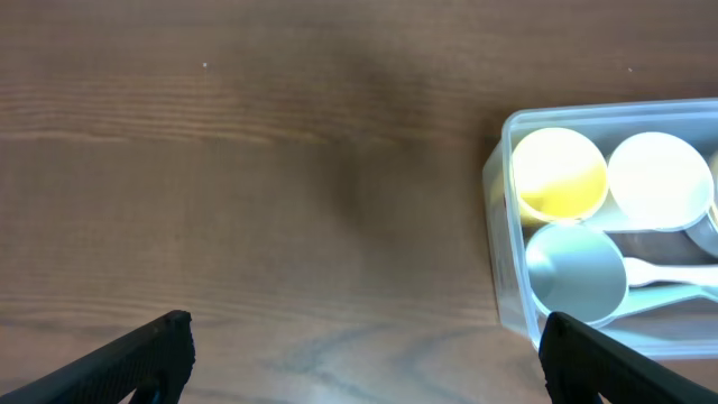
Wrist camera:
What distance along the pointing axis separates the jaws from the container at x=671, y=332 in cm? Leave out the unit.
Answer:
18.2
Which horizontal and vertical shift centers the end effector on the container at x=671, y=332 in cm? Leave out the unit. Count right and down as positive.
Answer:
[+29.2, +18.8]
